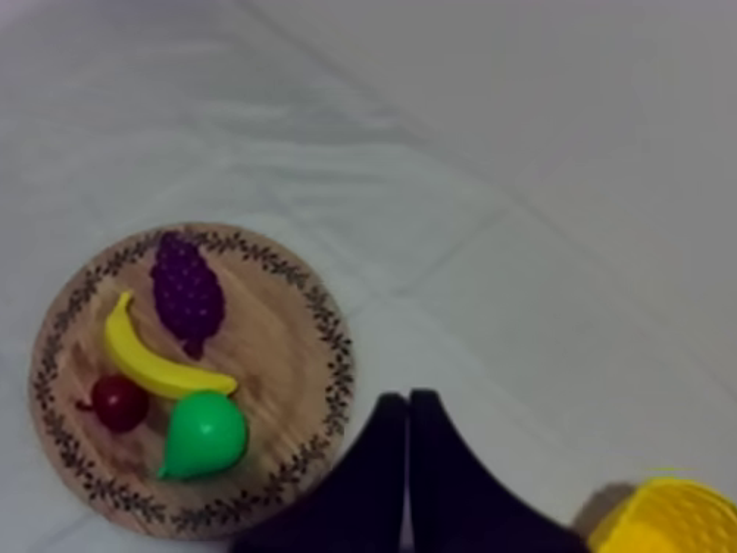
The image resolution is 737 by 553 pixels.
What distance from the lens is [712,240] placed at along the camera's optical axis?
0.494m

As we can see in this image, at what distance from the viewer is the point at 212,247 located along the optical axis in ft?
1.824

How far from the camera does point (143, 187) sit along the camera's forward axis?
0.592m

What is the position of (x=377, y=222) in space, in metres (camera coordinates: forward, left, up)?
(0.598, -0.009, 0.056)

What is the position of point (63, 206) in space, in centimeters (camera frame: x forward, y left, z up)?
(56.8, 34.0, 7.7)

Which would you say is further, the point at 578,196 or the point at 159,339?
the point at 578,196

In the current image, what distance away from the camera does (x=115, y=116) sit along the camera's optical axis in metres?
0.640

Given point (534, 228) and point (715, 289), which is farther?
point (534, 228)

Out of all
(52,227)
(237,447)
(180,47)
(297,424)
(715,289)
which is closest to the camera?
(237,447)

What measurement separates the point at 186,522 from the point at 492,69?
54.1 cm

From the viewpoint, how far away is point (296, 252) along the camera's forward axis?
1.874 feet

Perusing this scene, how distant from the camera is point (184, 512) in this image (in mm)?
426

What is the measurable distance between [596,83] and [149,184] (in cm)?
48.3

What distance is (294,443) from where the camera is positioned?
1.530ft

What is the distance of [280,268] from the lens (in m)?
0.549

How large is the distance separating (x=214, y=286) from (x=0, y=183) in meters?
0.336

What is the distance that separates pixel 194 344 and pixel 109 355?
0.080 m

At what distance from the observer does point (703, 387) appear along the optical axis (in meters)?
0.538

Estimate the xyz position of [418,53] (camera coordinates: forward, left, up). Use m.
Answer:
(0.648, -0.056, 0.268)

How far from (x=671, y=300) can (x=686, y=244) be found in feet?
0.228

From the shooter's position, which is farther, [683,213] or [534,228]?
[534,228]

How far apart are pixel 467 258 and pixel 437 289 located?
0.051m

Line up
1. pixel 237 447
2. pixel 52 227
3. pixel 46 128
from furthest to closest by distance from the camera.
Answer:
pixel 46 128, pixel 52 227, pixel 237 447
